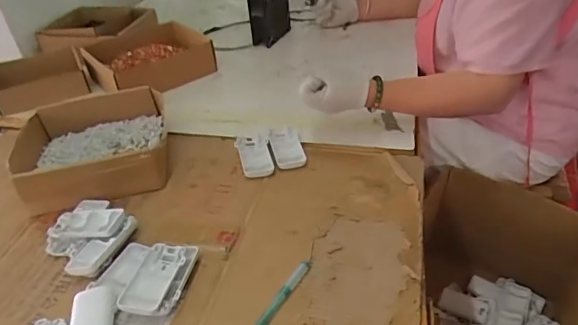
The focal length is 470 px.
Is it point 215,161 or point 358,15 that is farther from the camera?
point 358,15

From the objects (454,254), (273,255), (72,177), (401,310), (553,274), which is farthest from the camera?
(454,254)

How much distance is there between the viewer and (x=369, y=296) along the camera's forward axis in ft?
1.738

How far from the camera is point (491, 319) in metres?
0.845

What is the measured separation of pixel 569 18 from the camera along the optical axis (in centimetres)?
72.6

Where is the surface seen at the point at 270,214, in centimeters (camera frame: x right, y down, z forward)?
(-2.4, 6.8, 62.7)

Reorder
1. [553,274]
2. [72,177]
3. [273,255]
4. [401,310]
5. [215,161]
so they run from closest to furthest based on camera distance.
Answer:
[401,310], [273,255], [72,177], [215,161], [553,274]

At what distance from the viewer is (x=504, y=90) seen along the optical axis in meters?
0.712

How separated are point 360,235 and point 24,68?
757 millimetres

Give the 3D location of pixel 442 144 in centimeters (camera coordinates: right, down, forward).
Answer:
(27.4, -3.2, 83.3)

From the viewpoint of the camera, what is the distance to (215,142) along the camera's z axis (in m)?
0.776

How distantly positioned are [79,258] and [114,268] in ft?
0.150

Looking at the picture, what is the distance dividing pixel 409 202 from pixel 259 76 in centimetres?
44.0

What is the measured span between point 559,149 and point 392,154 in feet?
1.099

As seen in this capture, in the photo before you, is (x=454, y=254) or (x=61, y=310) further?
(x=454, y=254)

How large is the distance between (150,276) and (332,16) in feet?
2.404

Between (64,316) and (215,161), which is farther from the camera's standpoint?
(215,161)

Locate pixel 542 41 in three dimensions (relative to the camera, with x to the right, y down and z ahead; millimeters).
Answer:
(384, -183, 701)

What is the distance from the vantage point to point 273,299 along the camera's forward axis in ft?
1.745

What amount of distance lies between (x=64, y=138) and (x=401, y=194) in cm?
54.0

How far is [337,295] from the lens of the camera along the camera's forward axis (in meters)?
0.533

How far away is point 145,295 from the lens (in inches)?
20.55

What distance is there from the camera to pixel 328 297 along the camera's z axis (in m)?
0.532
